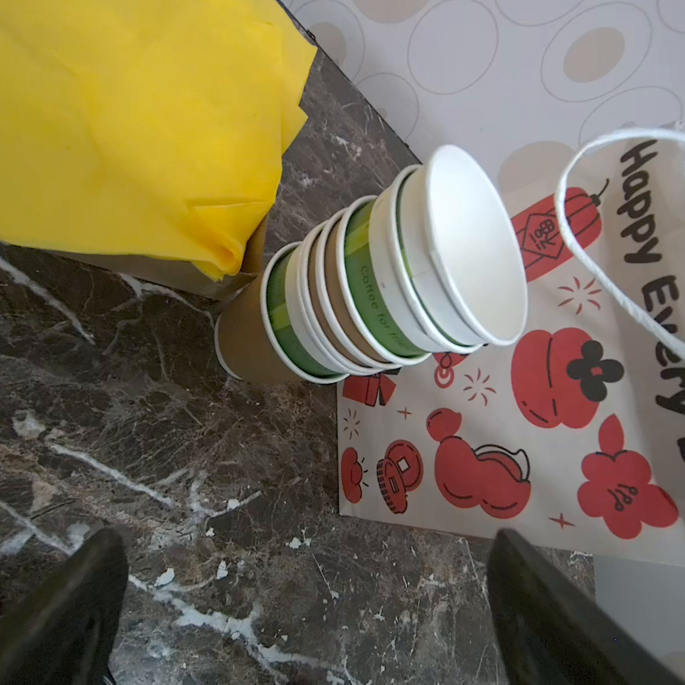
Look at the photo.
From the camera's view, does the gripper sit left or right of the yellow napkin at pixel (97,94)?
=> right
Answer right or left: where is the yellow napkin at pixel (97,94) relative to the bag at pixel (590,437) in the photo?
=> left
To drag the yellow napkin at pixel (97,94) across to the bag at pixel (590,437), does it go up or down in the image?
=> down
